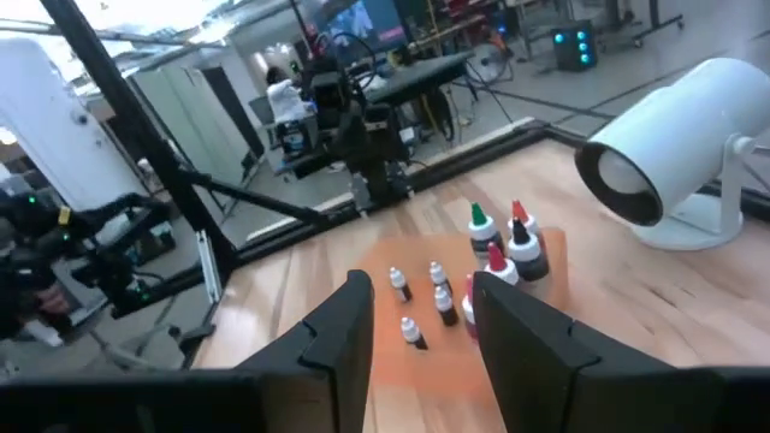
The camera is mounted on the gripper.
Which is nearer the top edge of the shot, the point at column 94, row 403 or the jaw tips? the jaw tips
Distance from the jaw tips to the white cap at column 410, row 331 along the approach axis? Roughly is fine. 244 millimetres
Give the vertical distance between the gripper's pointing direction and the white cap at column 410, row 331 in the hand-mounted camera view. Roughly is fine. down: 197 millimetres
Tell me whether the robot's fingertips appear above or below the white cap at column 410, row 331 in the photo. above
